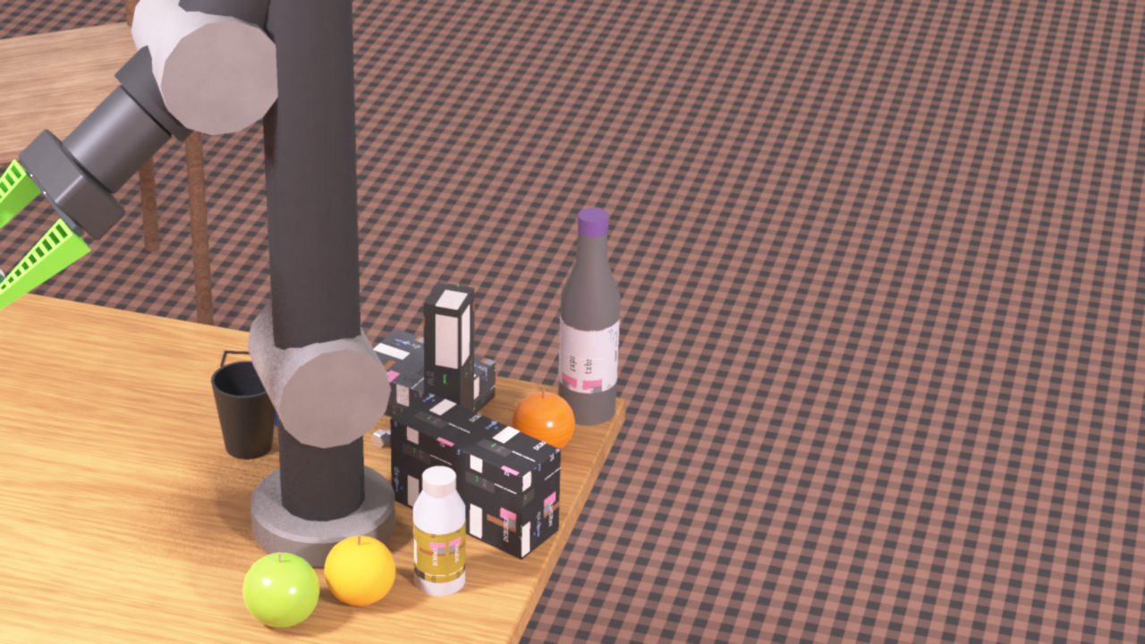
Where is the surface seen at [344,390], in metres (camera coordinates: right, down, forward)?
(-0.205, 0.062, 2.139)

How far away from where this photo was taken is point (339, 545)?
216.5 cm

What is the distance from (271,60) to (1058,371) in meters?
2.479

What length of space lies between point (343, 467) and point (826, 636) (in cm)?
149.6

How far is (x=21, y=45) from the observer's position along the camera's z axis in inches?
163.05

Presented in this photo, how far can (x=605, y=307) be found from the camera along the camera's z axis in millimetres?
2369

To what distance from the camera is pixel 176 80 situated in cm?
196.1

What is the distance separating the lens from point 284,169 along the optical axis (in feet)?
6.686

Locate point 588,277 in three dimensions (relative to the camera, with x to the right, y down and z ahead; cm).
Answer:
(1.6, -4.4, 235.9)

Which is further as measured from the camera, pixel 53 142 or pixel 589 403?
pixel 589 403

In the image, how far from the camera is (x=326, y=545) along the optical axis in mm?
2207

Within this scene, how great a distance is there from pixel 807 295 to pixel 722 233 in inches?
10.53

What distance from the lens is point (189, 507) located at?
7.546ft

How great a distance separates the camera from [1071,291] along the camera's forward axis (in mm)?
4419

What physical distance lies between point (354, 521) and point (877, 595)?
156.6cm

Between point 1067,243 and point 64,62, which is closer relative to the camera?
point 64,62

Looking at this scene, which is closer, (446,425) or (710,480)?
(446,425)
